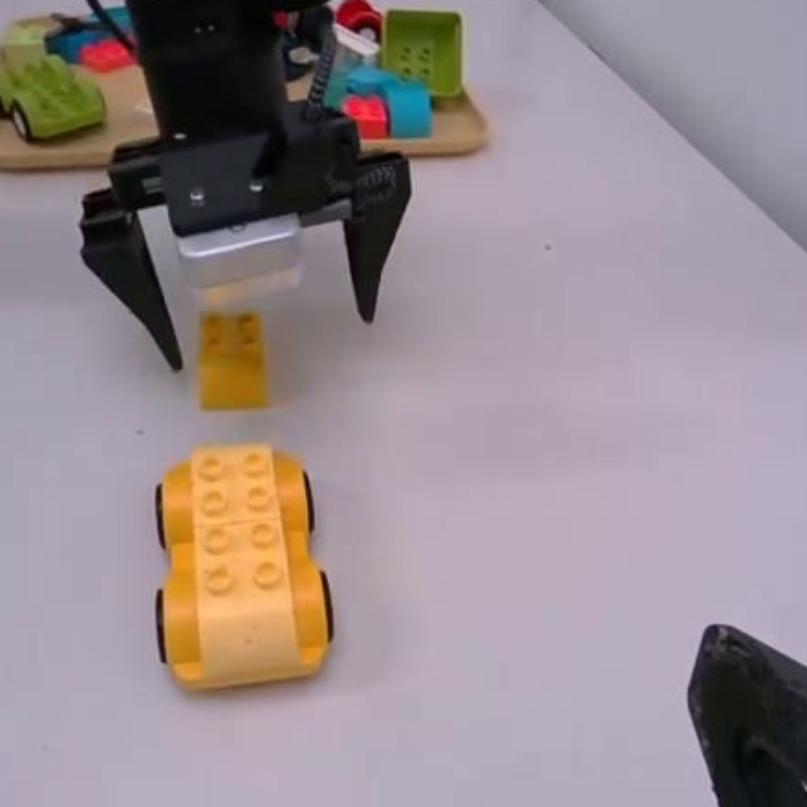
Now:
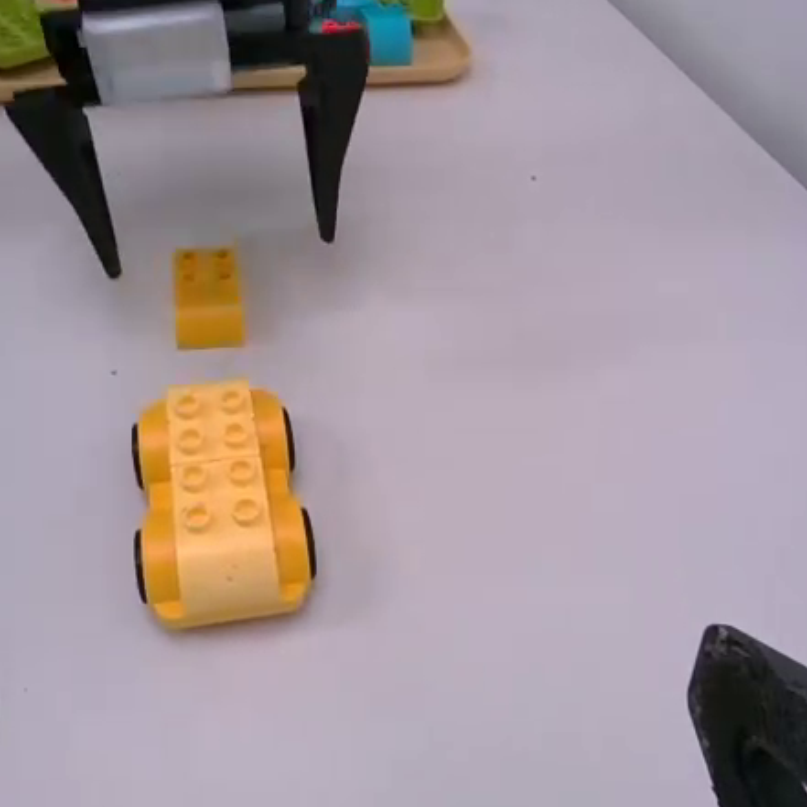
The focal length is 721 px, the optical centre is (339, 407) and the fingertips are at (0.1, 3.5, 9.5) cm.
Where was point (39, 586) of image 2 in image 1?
[60, 643]
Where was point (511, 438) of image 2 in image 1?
[529, 505]
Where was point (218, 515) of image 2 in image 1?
[239, 577]
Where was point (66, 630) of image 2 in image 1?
[85, 688]
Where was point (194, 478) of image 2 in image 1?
[217, 540]
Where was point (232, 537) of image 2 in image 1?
[253, 599]
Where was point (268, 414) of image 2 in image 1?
[288, 478]
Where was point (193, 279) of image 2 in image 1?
[217, 342]
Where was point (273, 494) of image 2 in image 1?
[293, 558]
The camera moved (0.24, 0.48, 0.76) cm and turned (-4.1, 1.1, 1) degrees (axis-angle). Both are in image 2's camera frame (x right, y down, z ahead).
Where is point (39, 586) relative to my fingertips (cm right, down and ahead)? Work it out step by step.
Match in image 1: (60, 643)
Lens distortion: small
Without the rotation = (60, 643) rotated by (4.1, -1.1, -1) degrees = (54, 593)
Parallax in x = 54 - 39 = 15 px
Pixels from centre = 54 - 339 = -285 px
Depth = (focal length × move right - pixels from centre × move ahead) / parallax = (721 × 0.24 - (-285) × 0.76) / 15 = (173.04 - (-216.6)) / 15 = 389.64 / 15 = 26.0 cm
Right of the camera = (x - centre x) × depth / focal length = (39 - 339) × 26.0 / 721 = -10.8 cm
Down from the camera = (y - centre y) × depth / focal length = (586 - 407) × 26.0 / 721 = 6.5 cm
From the fingertips = (right, down, depth) - fingertips = (-10.8, 6.5, 26.0) - (0.1, 3.5, 9.5) = (-10.9, 3.0, 16.5) cm
Would the fingertips close on that exact spot? no
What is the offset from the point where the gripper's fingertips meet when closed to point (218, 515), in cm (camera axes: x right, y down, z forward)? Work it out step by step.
Match in image 1: (239, 577)
Lens distortion: small
Without the rotation = (239, 577) rotated by (4.1, -1.1, -1) degrees = (229, 526)
Parallax in x = 229 - 218 = 11 px
Pixels from centre = 229 - 339 = -110 px
Depth = (focal length × move right - pixels from centre × move ahead) / parallax = (721 × 0.24 - (-110) × 0.76) / 11 = (173.04 - (-83.6)) / 11 = 256.64 / 11 = 23.3 cm
Right of the camera = (x - centre x) × depth / focal length = (218 - 339) × 23.3 / 721 = -3.9 cm
Down from the camera = (y - centre y) × depth / focal length = (515 - 407) × 23.3 / 721 = 3.5 cm
From the fingertips = (right, down, depth) - fingertips = (-3.9, 3.5, 23.3) - (0.1, 3.5, 9.5) = (-4.0, 0.0, 13.8) cm
Would the fingertips close on that exact spot? no
